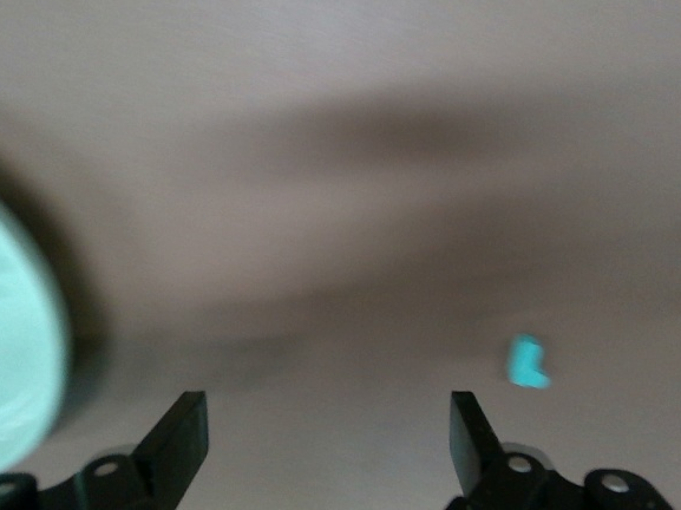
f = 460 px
Distance and direction, both horizontal and vertical, from the gripper's aim to the green plate near x=21, y=324? Left 0.153 m, then up 0.012 m
